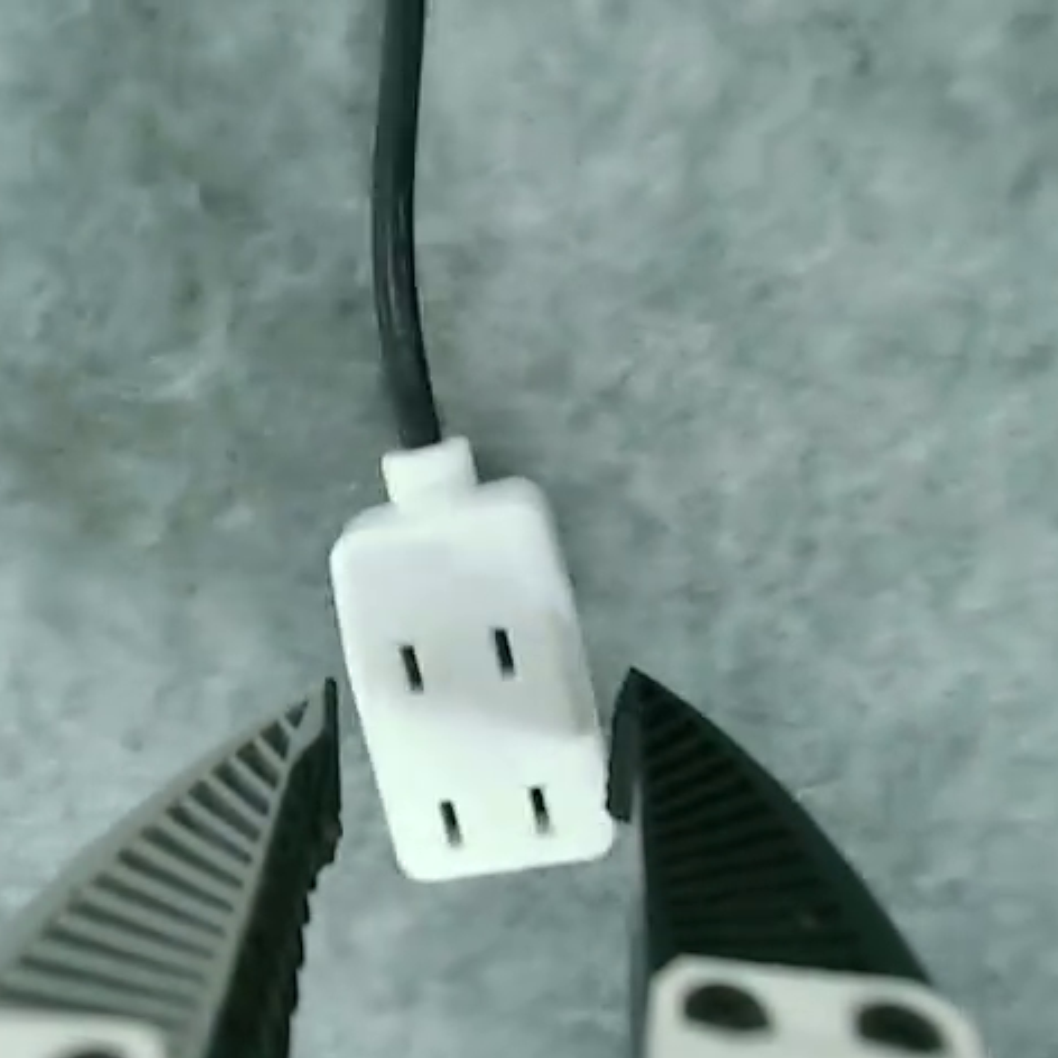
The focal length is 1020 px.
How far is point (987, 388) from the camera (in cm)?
12.3
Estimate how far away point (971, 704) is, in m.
0.140
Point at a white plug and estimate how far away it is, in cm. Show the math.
Location: (467, 671)
Edge pixels: (423, 450), (508, 869)
Size in the image = sqrt((508 - 423)^2 + (869 - 450)^2) = 428 px
Real size ≈ 5.0 cm
Depth = focal length * real size / size in the image = 1020 * 5.0 / 428 = 11.9 cm
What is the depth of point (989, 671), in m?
0.138
